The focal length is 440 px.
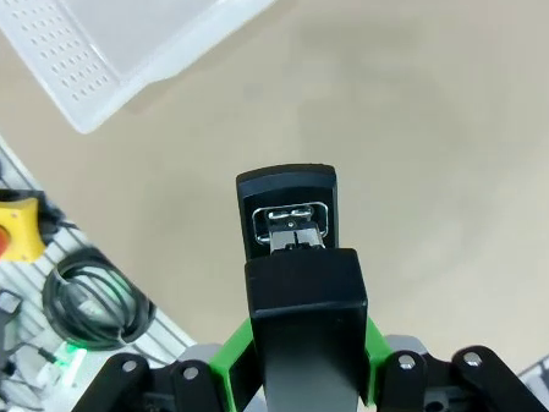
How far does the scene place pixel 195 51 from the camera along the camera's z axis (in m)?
0.240

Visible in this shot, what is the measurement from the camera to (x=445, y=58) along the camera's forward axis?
306 millimetres

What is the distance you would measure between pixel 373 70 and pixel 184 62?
0.474ft

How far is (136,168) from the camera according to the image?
1.146 ft

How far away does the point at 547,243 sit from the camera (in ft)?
1.249

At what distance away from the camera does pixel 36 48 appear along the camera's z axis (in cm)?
24.2

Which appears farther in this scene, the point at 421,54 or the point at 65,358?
the point at 65,358

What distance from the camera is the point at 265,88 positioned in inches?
12.60

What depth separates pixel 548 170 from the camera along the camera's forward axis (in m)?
0.346

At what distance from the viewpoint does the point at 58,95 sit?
9.70 inches

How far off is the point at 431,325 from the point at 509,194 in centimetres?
15.6

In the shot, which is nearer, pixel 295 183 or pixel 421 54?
pixel 295 183

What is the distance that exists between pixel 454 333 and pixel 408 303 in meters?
0.073

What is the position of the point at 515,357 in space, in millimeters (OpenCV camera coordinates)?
(281, 183, 451)

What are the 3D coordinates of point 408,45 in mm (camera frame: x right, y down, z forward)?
(98, -118, 303)

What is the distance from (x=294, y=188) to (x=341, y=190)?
0.754ft

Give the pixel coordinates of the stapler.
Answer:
[292, 242]

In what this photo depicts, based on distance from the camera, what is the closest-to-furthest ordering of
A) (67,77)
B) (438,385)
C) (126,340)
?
(438,385) → (67,77) → (126,340)
